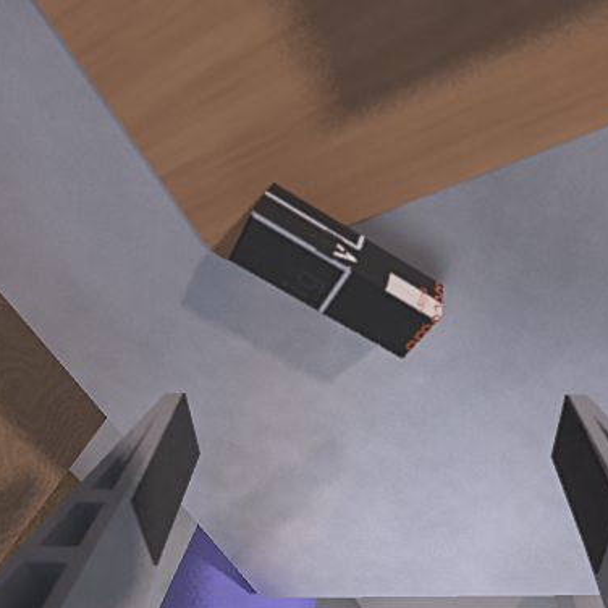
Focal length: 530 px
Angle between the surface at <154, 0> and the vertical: 90°
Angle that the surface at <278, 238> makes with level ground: 1°
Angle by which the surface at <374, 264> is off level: 90°
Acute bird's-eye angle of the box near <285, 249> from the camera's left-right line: 27°
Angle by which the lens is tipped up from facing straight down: 39°
